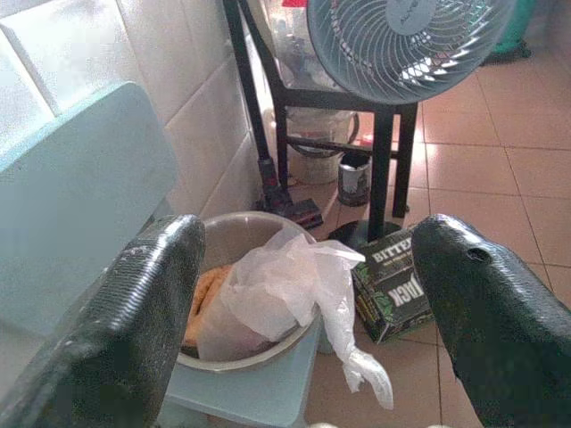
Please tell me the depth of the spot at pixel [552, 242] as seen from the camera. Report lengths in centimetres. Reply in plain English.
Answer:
About 97.6 centimetres from the camera.
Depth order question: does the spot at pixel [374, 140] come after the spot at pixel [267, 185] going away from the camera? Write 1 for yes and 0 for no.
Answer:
0
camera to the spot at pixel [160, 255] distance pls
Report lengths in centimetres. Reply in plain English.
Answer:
Depth: 7.3 centimetres.
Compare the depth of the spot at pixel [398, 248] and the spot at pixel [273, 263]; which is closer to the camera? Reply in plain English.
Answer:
The spot at pixel [273, 263] is nearer the lens.
